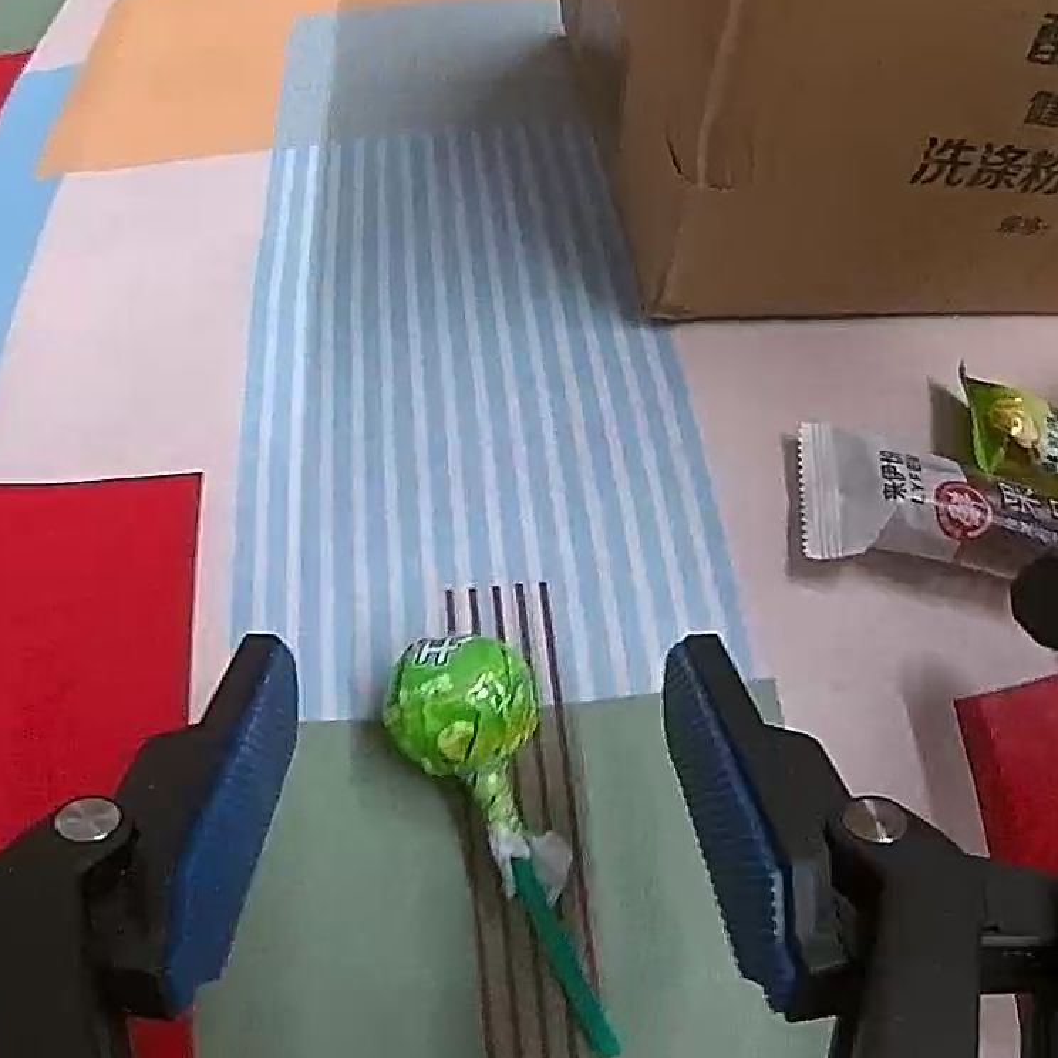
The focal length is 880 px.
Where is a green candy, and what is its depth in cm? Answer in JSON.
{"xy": [461, 700], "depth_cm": 13.1}
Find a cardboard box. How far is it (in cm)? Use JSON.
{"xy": [943, 7], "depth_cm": 12.7}
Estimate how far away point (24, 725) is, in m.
0.149
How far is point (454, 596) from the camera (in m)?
0.167
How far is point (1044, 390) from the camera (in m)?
0.194
